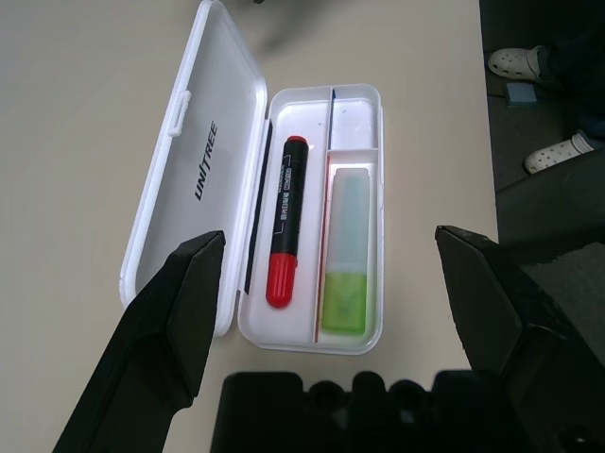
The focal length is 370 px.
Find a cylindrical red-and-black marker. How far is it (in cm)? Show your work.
Position in the image: (286, 226)
Endpoints: (274, 220), (299, 223)
Apparent size = sqrt((299 - 274)^2 + (223 - 220)^2) = 25 px
True size ≈ 1.7 cm
Distance = focal length * true size / apparent size = 370 * 1.7 / 25 = 25.2 cm
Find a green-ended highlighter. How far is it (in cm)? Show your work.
Position in the image: (345, 287)
Endpoints: (327, 250), (367, 251)
Apparent size = sqrt((367 - 327)^2 + (251 - 250)^2) = 40 px
True size ≈ 2.6 cm
Distance = focal length * true size / apparent size = 370 * 2.6 / 40 = 24.1 cm
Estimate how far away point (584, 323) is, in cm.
83.2
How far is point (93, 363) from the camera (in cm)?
24.0
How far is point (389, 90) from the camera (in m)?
0.298
